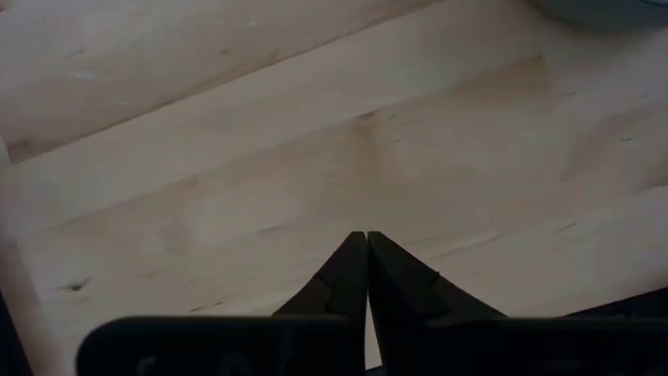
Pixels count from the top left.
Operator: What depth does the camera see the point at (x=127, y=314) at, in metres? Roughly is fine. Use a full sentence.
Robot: The distance from the camera to the point at (x=127, y=314) is 0.23 m.
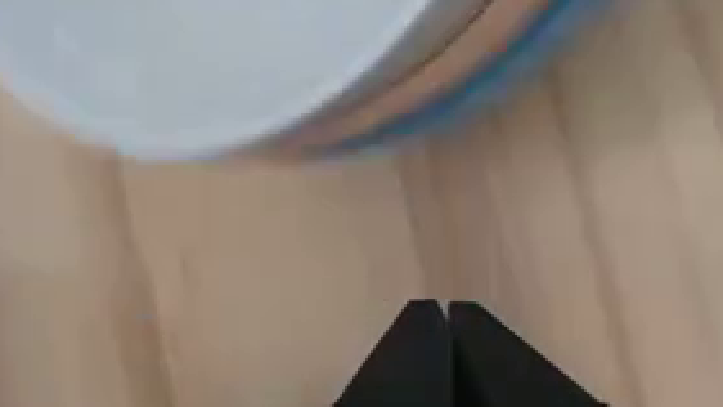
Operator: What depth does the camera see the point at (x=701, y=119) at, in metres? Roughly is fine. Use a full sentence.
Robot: The distance from the camera to the point at (x=701, y=119) is 0.20 m.
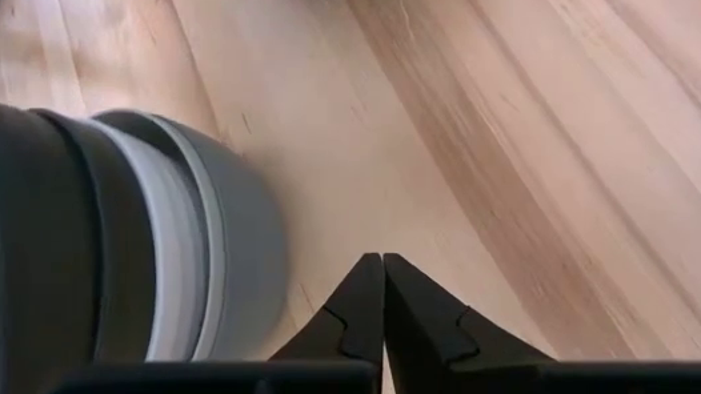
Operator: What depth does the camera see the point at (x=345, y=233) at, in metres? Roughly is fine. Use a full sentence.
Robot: The distance from the camera to the point at (x=345, y=233) is 0.23 m.
